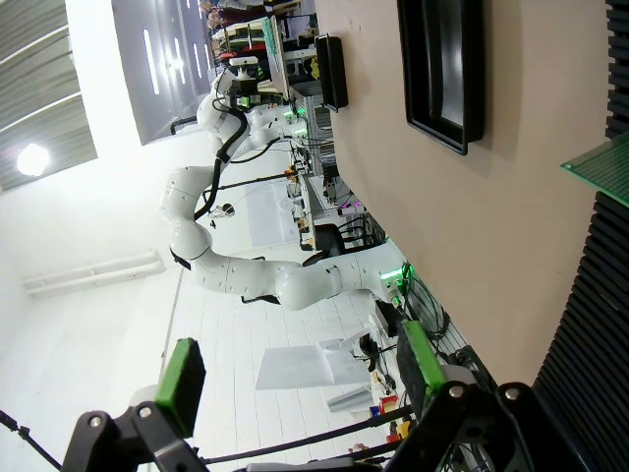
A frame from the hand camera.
Of the surface at 222,206 and the surface at 150,70, the one nearer the lens is the surface at 222,206.
Of the surface at 194,42 and the surface at 115,427, the one nearer the lens is the surface at 115,427.
Of the surface at 159,19 and the surface at 339,210, the one nearer the lens is the surface at 339,210.
